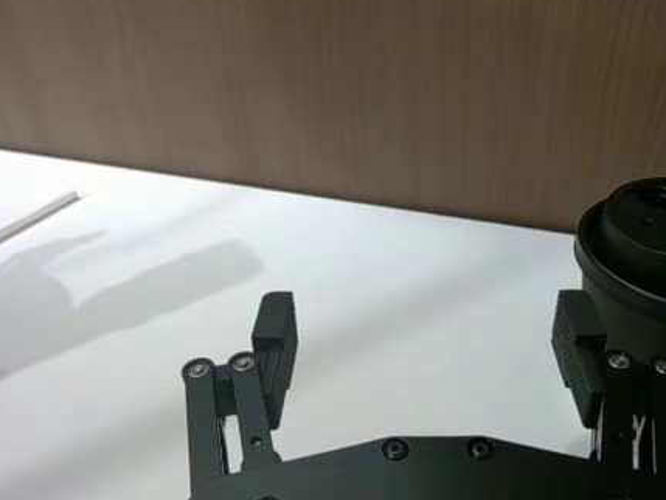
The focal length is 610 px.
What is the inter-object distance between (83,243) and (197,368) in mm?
325

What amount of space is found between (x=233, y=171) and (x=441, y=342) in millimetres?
241

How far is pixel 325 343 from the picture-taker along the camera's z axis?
1.141 ft

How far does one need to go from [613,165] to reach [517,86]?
8.1 cm

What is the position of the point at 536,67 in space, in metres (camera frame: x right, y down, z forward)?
(0.126, -0.113, 0.365)

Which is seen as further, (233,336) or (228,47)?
(228,47)

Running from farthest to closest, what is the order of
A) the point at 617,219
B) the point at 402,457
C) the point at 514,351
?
the point at 514,351
the point at 617,219
the point at 402,457

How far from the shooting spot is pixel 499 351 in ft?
1.10

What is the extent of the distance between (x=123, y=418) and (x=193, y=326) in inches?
2.74

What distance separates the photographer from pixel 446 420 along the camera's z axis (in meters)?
0.30

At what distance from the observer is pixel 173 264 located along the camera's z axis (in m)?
0.42

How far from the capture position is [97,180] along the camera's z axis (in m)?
0.53

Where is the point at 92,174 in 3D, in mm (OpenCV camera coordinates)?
(-203, -64, 534)

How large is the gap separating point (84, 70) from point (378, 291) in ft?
1.01

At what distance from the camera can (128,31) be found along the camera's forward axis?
0.47 m

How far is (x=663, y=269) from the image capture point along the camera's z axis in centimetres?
20.8

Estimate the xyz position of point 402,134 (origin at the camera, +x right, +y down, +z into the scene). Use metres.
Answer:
(0.050, -0.081, 0.424)

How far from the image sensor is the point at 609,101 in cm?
35.8

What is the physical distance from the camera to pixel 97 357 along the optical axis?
350mm

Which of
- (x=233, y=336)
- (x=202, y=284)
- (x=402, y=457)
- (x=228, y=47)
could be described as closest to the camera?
(x=402, y=457)

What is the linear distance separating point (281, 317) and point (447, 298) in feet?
0.72

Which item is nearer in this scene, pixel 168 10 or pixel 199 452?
pixel 199 452

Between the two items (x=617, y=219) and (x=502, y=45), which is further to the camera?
(x=502, y=45)
